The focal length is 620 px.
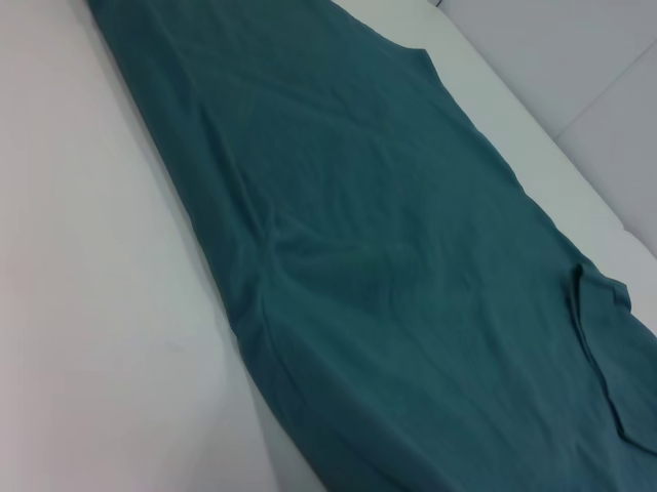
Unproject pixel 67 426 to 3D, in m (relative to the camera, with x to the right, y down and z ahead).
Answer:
(-0.083, 0.058, 0.207)

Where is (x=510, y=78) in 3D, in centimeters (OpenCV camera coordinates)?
(33.4, -30.7, 112.0)

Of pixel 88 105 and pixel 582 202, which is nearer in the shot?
pixel 88 105

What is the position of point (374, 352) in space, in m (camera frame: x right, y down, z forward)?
(0.027, 0.053, 0.327)

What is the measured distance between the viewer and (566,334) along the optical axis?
1.644 ft

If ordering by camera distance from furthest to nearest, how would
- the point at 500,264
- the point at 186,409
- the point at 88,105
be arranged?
the point at 500,264 → the point at 88,105 → the point at 186,409

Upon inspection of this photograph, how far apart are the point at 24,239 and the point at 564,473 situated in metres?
0.310

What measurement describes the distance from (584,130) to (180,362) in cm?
92.6

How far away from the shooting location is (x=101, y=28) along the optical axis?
15.41 inches

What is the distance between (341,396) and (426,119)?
454 mm

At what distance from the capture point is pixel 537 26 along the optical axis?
1091 mm

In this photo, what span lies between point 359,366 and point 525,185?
1.634 feet

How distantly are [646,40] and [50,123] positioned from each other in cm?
93.6

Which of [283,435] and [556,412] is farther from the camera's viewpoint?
[556,412]

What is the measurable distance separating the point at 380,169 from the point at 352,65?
0.621ft

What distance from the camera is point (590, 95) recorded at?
1.010 meters

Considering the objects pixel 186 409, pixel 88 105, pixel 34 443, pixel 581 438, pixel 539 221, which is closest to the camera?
pixel 34 443

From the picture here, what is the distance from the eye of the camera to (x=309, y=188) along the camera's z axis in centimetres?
41.2

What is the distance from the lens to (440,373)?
0.354 m

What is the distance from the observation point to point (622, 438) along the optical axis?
0.442 m

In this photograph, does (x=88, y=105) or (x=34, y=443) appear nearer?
(x=34, y=443)

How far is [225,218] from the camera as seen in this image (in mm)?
328

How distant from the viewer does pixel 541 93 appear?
1073 millimetres
